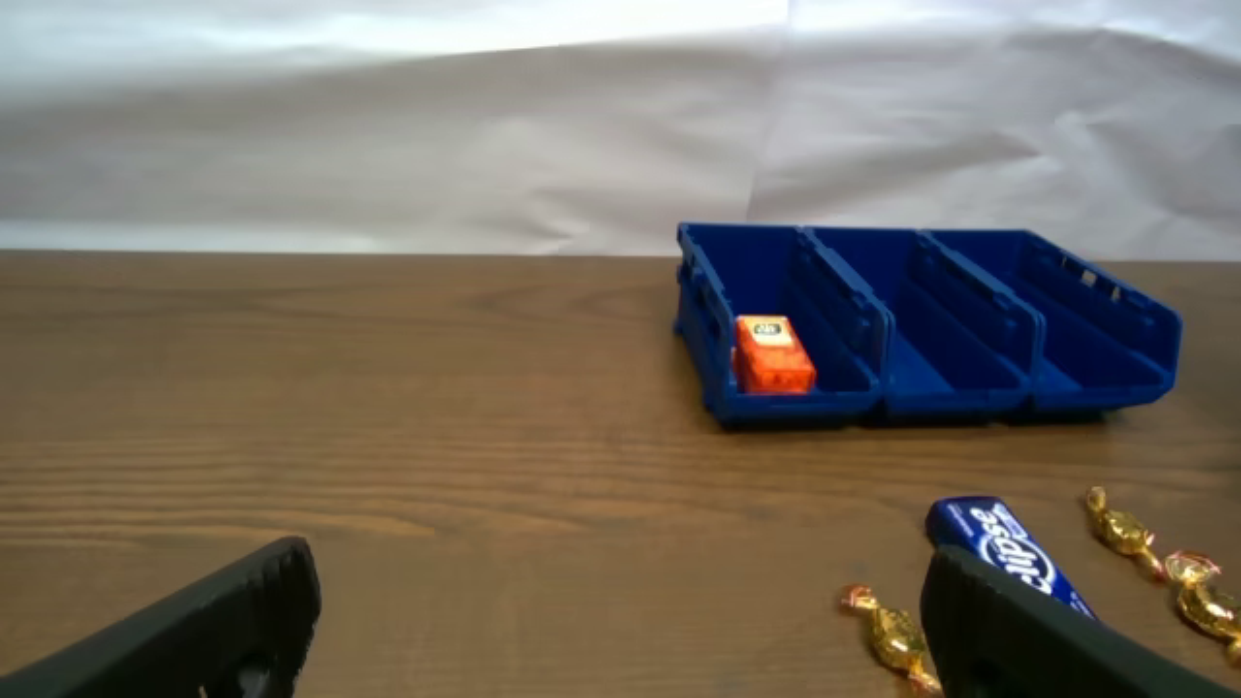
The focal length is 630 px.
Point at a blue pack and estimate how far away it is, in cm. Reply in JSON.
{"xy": [972, 522], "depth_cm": 31.2}
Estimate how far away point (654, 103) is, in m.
0.550
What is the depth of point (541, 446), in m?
0.380
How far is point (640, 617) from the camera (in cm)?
28.5
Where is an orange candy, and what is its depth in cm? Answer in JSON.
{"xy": [772, 365], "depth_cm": 39.1}
